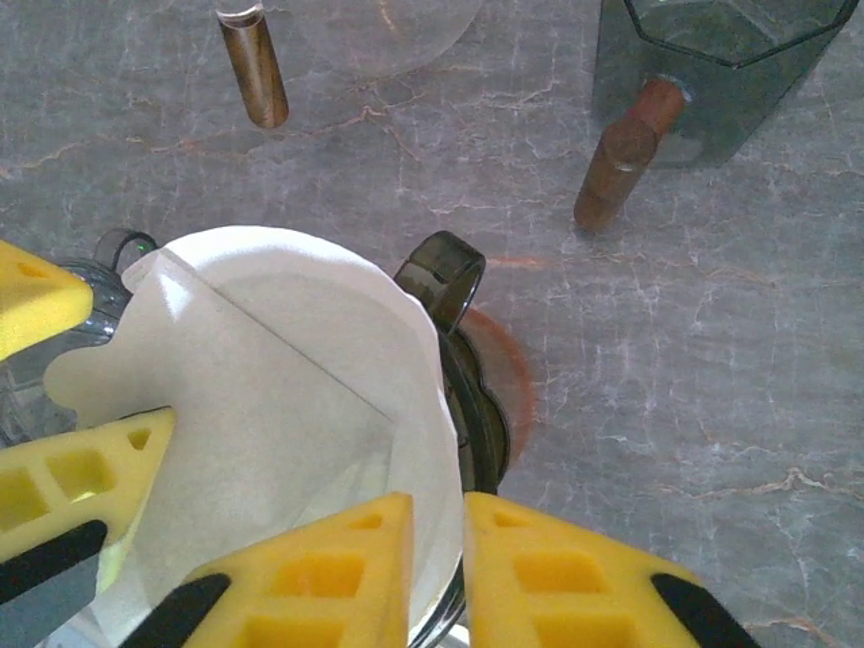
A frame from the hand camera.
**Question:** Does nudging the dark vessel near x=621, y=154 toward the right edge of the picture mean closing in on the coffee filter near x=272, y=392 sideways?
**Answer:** no

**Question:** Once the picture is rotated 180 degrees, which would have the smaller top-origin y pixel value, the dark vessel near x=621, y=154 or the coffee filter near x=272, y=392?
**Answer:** the coffee filter

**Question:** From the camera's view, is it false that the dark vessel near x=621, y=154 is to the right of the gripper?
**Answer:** no

